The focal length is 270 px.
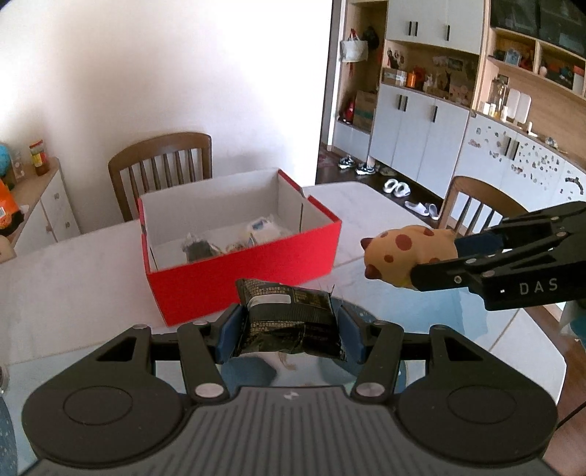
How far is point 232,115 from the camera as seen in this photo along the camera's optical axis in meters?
1.104

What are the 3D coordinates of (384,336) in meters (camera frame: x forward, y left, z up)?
(0.087, -0.033, -0.032)

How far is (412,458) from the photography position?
0.035 m

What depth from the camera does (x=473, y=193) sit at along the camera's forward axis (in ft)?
2.844

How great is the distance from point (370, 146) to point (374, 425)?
2872mm

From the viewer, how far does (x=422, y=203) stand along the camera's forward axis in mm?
2207

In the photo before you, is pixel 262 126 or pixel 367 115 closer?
pixel 262 126

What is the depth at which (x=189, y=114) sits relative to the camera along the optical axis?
3.303 feet

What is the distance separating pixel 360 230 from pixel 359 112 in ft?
8.142

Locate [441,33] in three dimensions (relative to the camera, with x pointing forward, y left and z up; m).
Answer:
(1.411, -1.192, 1.648)

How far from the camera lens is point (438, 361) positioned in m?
0.066

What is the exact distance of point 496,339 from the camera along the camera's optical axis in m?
0.345

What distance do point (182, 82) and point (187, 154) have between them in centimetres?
31.6

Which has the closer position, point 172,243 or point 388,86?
point 172,243

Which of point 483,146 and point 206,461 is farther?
point 483,146

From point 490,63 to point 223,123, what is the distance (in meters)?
1.994

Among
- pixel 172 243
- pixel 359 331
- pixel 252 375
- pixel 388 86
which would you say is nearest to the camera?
pixel 359 331

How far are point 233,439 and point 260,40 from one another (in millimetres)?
1282

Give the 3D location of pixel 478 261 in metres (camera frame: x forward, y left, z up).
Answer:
(0.133, -0.112, -0.011)

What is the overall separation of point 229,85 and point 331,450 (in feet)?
4.048

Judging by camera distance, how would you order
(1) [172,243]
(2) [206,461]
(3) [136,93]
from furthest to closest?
(3) [136,93] > (1) [172,243] > (2) [206,461]

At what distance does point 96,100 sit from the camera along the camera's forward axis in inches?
29.98

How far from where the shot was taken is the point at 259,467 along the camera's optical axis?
3.7 cm
